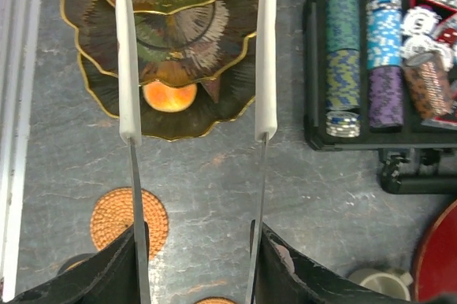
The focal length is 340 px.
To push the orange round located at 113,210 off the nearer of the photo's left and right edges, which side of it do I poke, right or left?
right
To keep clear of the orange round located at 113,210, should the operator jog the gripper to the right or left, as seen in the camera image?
right
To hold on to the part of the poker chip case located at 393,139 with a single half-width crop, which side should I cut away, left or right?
left
